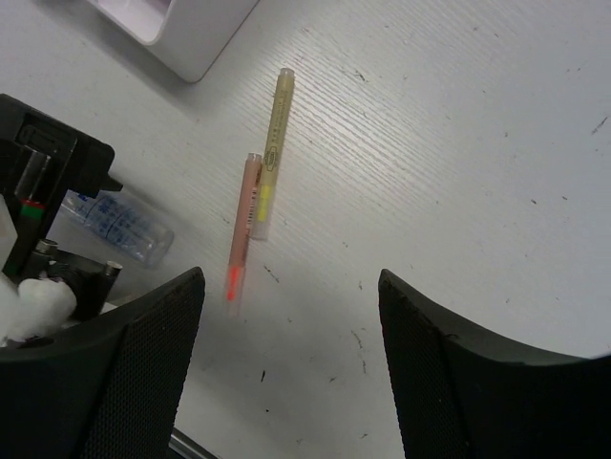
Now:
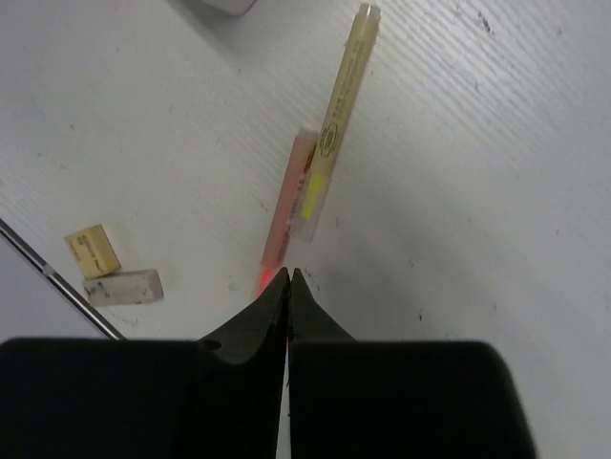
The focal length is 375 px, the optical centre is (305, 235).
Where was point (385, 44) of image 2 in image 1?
[300, 93]
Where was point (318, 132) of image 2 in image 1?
[262, 155]
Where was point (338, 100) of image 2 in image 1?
[274, 131]
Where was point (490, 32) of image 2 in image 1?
[365, 81]
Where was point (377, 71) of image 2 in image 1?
[298, 110]
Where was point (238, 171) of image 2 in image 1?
[202, 195]
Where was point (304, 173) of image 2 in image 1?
[255, 186]
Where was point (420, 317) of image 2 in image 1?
[361, 287]
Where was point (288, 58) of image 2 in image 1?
[234, 108]
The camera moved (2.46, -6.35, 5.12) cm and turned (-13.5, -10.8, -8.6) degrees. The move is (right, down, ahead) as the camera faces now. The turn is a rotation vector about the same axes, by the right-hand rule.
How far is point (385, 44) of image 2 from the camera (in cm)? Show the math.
Match in image 1: (300, 93)
Lens distortion: small
Corrected for the turn = (300, 93) rotated by (13.5, 10.8, 8.6) degrees = (408, -18)
Shift in y = -18 − 44 = -62 px
Pixels from centre = -18 − 235 = -253 px
Depth = (focal length × move down − pixels from centre × move ahead) ÷ shift = (375 × (-6.35) − (-253) × 5.12) ÷ (-62) = (-2381.25 − (-1295.36)) ÷ (-62) = -1085.89 ÷ (-62) = 17.5 cm
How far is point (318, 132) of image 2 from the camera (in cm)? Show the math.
Match in image 1: (262, 155)
Lens distortion: small
Corrected for the turn = (262, 155) rotated by (13.5, 10.8, 8.6) degrees = (353, 55)
Shift in y = 55 − 132 = -77 px
Pixels from centre = 55 − 235 = -180 px
Depth = (focal length × move down − pixels from centre × move ahead) ÷ shift = (375 × (-6.35) − (-180) × 5.12) ÷ (-77) = (-2381.25 − (-921.6)) ÷ (-77) = -1459.65 ÷ (-77) = 19.0 cm
